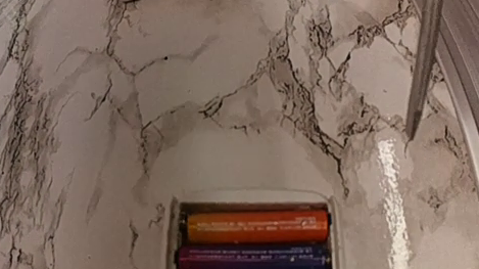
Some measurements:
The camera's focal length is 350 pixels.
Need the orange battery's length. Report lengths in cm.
End to end, the orange battery spans about 4.2 cm.
